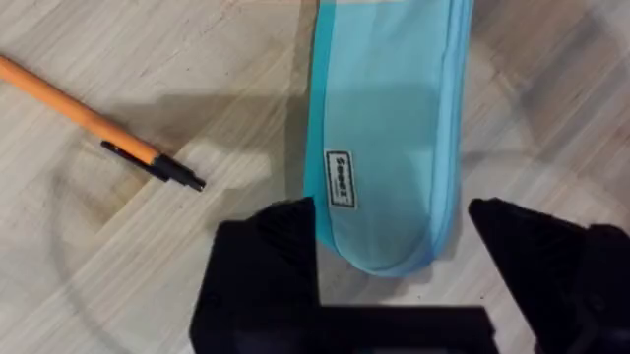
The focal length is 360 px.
What's the distance to the orange pen near x=89, y=117 from the camera position in inches?

I'd say 8.3 inches.

What distance separates the surface at x=349, y=266 from the camera in inches?

Approximately 10.2 inches.

How far from the camera would you say the surface at x=71, y=178 is in inches?

Estimated at 8.5 inches.

Which sits closer to the camera, the surface at x=433, y=121 or the surface at x=340, y=195, in this frame?

That would be the surface at x=433, y=121.

Is the camera more than 13 inches away from the surface at x=116, y=208?

no

What's the camera's distance to the surface at x=150, y=115 in inches?

8.8 inches.

